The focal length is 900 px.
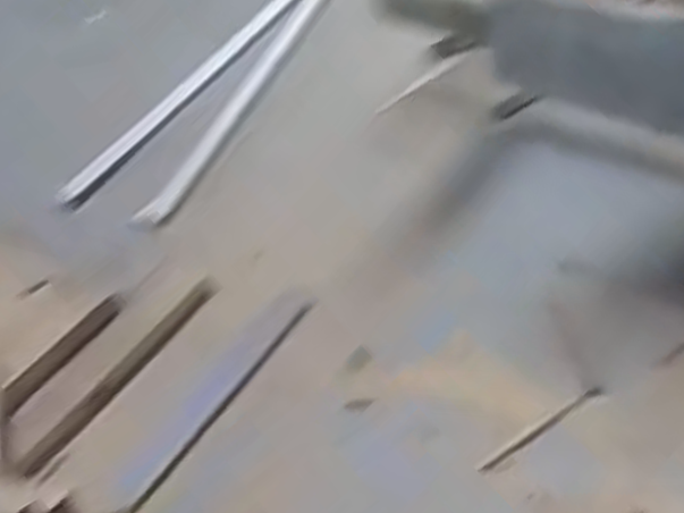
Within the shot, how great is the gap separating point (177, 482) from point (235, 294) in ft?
1.47

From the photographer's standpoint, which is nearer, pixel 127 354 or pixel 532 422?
pixel 532 422

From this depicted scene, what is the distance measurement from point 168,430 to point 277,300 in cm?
36.5

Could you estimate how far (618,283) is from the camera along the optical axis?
1.76m

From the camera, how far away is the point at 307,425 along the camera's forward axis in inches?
66.78

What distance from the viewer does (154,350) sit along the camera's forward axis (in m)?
1.84

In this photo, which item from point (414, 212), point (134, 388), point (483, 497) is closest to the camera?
point (483, 497)

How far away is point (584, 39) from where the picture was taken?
2069 mm

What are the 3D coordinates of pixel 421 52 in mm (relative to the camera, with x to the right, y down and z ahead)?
(229, -586, 2592)

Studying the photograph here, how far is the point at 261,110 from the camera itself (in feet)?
8.41

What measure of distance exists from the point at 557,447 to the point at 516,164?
0.70m

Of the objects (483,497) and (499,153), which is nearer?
(483,497)

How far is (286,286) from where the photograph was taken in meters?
1.92

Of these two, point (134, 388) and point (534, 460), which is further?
point (134, 388)

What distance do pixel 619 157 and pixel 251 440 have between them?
0.96 metres

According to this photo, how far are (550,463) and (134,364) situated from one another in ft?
2.74

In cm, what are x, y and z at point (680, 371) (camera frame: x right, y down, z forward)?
(61.5, 20.9, 162.6)

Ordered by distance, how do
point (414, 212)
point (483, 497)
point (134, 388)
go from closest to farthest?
point (483, 497) → point (134, 388) → point (414, 212)

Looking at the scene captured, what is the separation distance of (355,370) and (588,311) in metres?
0.47

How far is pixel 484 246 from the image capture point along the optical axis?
1874mm

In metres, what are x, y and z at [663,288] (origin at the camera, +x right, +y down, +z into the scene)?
(0.621, 0.063, 1.730)

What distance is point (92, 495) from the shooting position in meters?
1.61

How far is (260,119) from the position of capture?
2545 millimetres
